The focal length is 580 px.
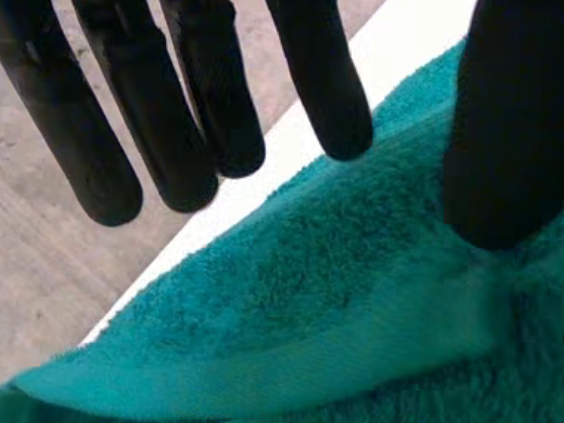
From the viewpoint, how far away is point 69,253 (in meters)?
0.464

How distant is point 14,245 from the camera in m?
0.443

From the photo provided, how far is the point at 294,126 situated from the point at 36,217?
8.64 inches

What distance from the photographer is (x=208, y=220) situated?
0.449 meters

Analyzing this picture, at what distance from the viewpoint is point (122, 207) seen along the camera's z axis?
0.131 metres

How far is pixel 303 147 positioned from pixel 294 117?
0.452 ft

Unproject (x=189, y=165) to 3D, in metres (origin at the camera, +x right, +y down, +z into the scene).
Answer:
(-0.022, -0.011, 0.139)

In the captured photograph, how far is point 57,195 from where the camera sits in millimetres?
468

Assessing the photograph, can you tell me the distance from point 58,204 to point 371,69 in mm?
268

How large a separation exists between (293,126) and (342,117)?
13.61 inches

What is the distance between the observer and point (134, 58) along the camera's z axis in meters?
0.133

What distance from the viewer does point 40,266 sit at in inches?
17.74

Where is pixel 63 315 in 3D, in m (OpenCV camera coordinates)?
(-0.171, 0.082, 0.452)

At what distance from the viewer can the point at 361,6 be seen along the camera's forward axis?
698mm

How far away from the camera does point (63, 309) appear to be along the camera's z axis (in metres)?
0.452

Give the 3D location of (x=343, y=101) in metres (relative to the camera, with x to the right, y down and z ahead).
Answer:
(0.016, -0.028, 0.152)

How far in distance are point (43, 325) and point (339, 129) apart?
1.206 feet
